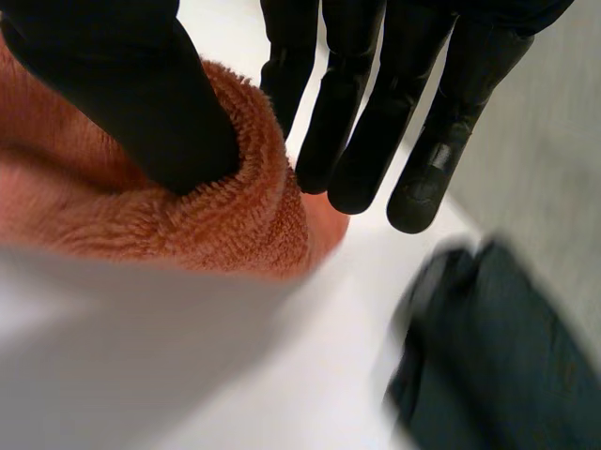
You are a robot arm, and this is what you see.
Q1. Estimate depth: the spot at x=600, y=127. Measure in cm. No need to be exact. Return JSON.
A1. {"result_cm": 52}

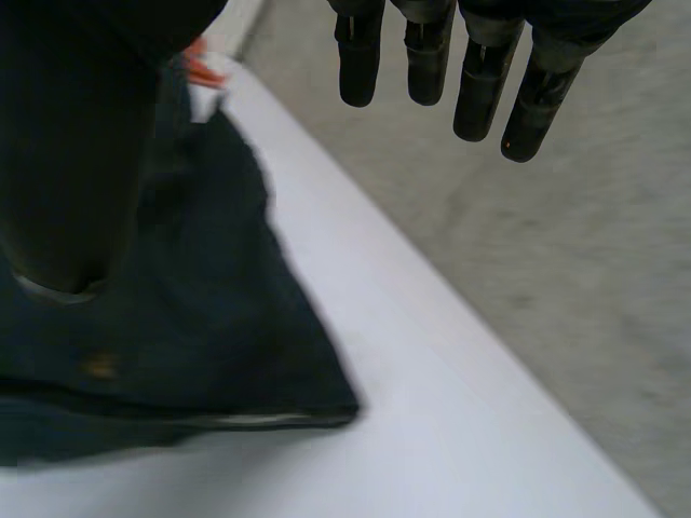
Q2. Estimate depth: the spot at x=375, y=343. Measure in cm. No need to be exact. Return JSON.
A2. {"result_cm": 47}

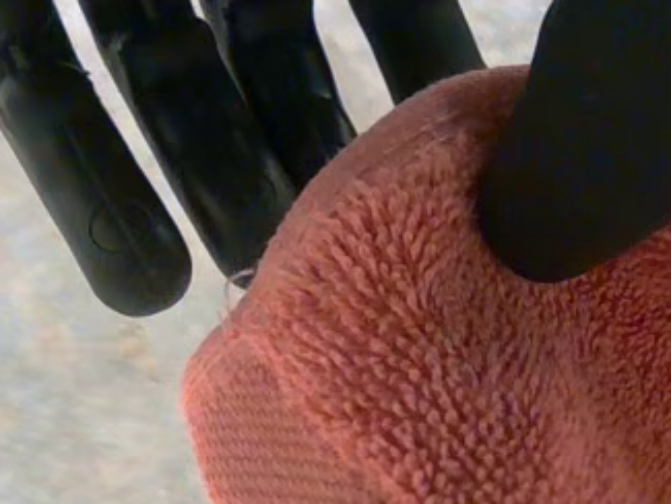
Q3. Estimate depth: the spot at x=79, y=443. Measure in cm. No need to be exact. Return JSON.
A3. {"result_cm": 65}

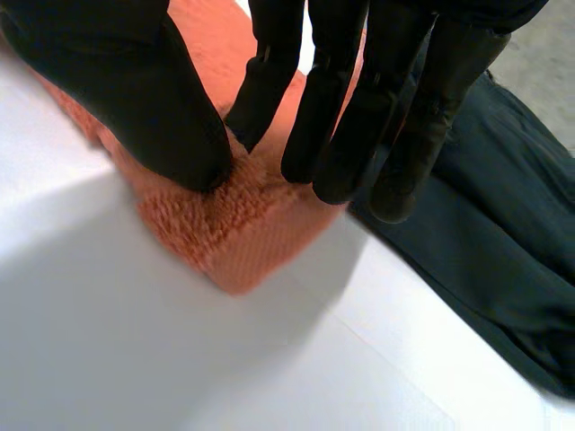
Q4. Estimate depth: the spot at x=514, y=105. Measure in cm. No need to be exact. Return JSON.
A4. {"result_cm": 30}

